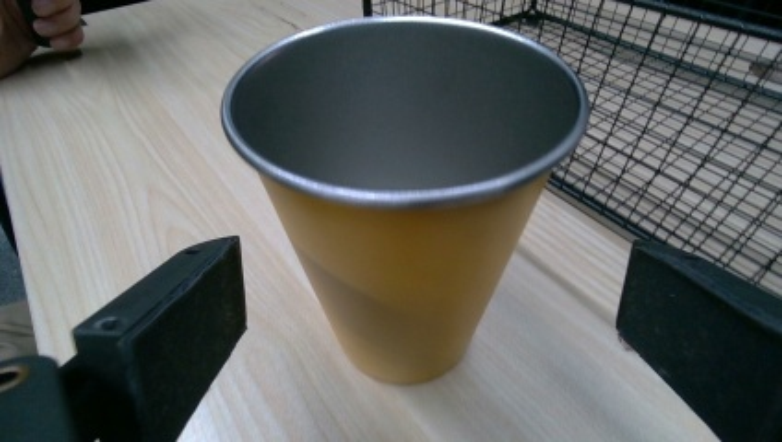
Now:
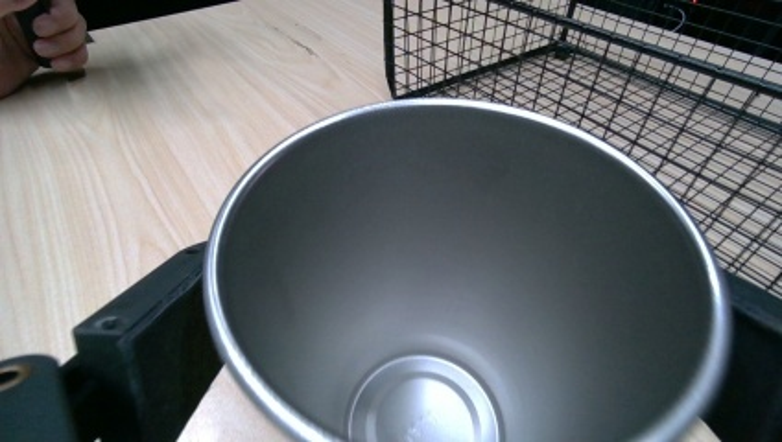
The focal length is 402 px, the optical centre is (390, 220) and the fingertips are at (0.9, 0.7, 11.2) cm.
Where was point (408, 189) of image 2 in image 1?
[377, 96]
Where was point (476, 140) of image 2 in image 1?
[431, 48]
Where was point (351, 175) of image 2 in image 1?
[329, 81]
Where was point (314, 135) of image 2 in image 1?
[295, 43]
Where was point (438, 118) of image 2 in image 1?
[398, 34]
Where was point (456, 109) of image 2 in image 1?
[413, 25]
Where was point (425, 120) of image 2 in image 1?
[388, 35]
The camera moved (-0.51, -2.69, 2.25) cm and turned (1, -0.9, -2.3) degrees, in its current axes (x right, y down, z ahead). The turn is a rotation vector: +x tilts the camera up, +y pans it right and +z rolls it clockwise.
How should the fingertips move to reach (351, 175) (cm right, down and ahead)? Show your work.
Match in image 1: (329, 81)
Lens distortion: small
Corrected for the turn = (329, 81) rotated by (-1, 0.9, 2.3) degrees = (341, 87)
Shift in y = 87 - 175 = -88 px
Pixels from centre = 87 - 220 = -133 px
Depth = (focal length * move down - pixels from centre * move ahead) / shift = (402 * (-2.69) - (-133) * 2.25) / (-88) = (-1081.38 - (-299.25)) / (-88) = -782.13 / (-88) = 8.9 cm
Right of the camera = (x - centre x) * depth / focal length = (351 - 390) * 8.9 / 402 = -0.9 cm
Down from the camera = (y - centre y) * depth / focal length = (175 - 220) * 8.9 / 402 = -1.0 cm
Offset = (right, down, depth) - fingertips = (-0.9, -1.0, 8.9) - (0.9, 0.7, 11.2) = (-1.8, -1.7, -2.3) cm
Is that point where the fingertips would close? no
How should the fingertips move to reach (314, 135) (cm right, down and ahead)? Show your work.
Match in image 1: (295, 43)
Lens distortion: small
Corrected for the turn = (295, 43) rotated by (-1, 0.9, 2.3) degrees = (309, 48)
Shift in y = 48 - 135 = -87 px
Pixels from centre = 48 - 220 = -172 px
Depth = (focal length * move down - pixels from centre * move ahead) / shift = (402 * (-2.69) - (-172) * 2.25) / (-87) = (-1081.38 - (-387)) / (-87) = -694.38 / (-87) = 8.0 cm
Right of the camera = (x - centre x) * depth / focal length = (314 - 390) * 8.0 / 402 = -1.5 cm
Down from the camera = (y - centre y) * depth / focal length = (135 - 220) * 8.0 / 402 = -1.7 cm
Offset = (right, down, depth) - fingertips = (-1.5, -1.7, 8.0) - (0.9, 0.7, 11.2) = (-2.4, -2.4, -3.2) cm
Is that point where the fingertips would close? no
